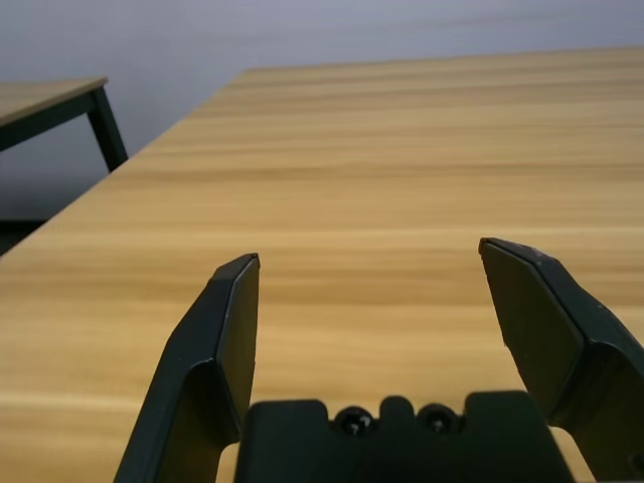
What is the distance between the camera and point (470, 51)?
38.06 inches

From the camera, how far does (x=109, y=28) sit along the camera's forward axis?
1.054m

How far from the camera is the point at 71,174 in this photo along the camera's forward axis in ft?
4.405

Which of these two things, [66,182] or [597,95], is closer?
[597,95]

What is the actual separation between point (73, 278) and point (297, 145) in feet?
0.915

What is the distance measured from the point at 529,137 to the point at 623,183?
121 millimetres

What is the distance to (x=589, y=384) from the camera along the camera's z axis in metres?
0.078

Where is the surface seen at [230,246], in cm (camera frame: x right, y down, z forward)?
(-7.0, 0.4, 31.0)

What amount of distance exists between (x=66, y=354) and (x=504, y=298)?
0.780 ft

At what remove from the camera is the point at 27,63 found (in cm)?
113.4

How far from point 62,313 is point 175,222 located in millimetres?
115

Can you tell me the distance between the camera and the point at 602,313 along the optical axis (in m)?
0.080

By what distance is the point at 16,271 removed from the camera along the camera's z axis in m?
0.305

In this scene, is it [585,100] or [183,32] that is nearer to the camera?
[585,100]

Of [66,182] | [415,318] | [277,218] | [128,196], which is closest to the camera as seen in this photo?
[415,318]

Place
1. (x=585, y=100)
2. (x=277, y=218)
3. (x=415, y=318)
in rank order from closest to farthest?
1. (x=415, y=318)
2. (x=277, y=218)
3. (x=585, y=100)

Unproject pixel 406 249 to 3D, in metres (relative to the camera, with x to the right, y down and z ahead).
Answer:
(0.062, 0.006, 0.293)

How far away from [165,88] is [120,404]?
111.0 centimetres

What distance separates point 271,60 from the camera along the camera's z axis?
104.5cm

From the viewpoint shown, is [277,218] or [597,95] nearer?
[277,218]

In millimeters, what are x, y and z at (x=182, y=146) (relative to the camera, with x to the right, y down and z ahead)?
(-175, -120, 503)

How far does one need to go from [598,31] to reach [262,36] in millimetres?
797

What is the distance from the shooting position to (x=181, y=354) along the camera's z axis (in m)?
0.078
